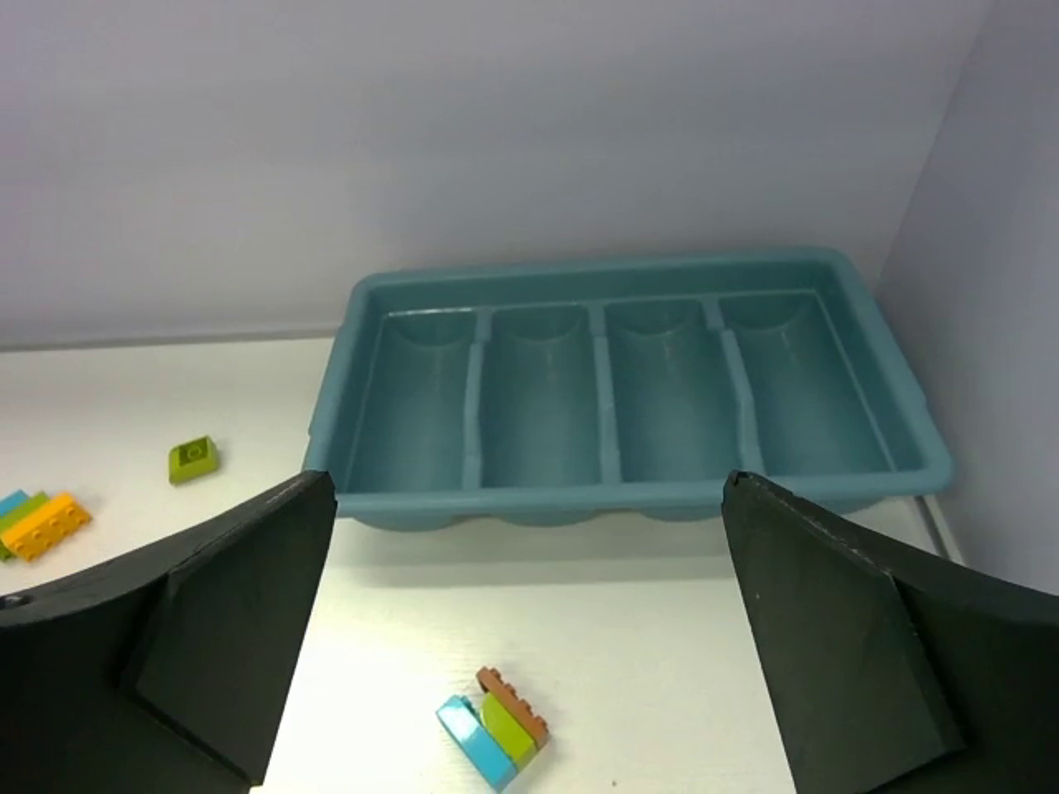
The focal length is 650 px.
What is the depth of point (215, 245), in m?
0.718
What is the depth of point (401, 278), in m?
0.693
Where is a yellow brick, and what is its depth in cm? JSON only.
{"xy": [57, 520], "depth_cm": 60.2}
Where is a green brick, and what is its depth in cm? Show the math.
Location: (192, 459)
Endpoints: (170, 467), (215, 451)
Apparent size = √((215 − 170)² + (467 − 451)²) = 48 px
Physical size ≈ 4.5 cm
Depth = focal length × physical size ÷ apparent size = 650 × 4.5 ÷ 48 = 60.9 cm
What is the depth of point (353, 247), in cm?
71.5
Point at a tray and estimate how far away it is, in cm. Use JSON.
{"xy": [546, 396], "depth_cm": 67.7}
